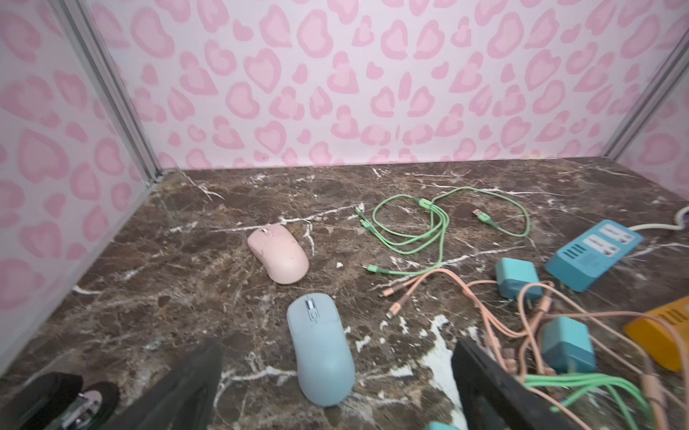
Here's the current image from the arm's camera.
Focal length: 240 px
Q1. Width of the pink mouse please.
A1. ~55 mm

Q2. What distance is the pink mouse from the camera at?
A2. ~335 mm

